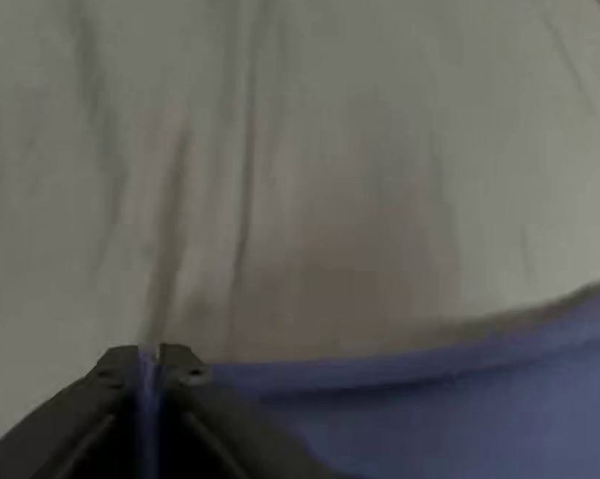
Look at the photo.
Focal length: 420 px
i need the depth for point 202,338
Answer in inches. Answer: Looks like 5.3 in.
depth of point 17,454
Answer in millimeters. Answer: Roughly 56 mm.
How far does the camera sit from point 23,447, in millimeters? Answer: That's 58 mm.
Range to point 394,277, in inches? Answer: About 6.6 in.
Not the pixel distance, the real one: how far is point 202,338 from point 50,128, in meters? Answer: Estimated: 0.101 m.
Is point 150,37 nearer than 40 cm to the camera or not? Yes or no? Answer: Yes
